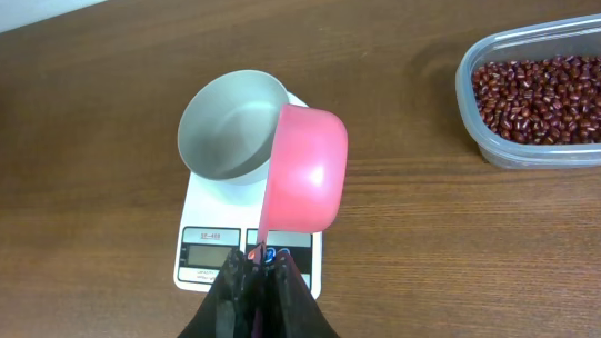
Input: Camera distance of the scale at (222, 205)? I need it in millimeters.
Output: 382 mm.
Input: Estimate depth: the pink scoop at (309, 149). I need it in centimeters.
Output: 10.8 cm.
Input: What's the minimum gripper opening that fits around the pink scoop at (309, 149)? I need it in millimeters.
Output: 23 mm.
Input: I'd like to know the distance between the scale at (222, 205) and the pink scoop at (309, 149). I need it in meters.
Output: 0.288 m.
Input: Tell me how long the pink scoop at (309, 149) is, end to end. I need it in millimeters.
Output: 39 mm.
